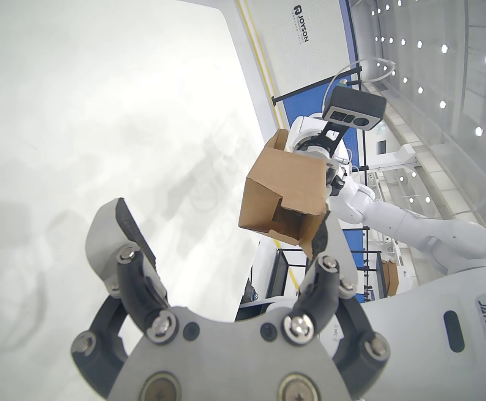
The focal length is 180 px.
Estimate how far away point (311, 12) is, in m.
1.956
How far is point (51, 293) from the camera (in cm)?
15.0
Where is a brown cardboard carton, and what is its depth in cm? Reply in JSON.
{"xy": [281, 174], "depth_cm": 19.2}
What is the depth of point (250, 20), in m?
2.226
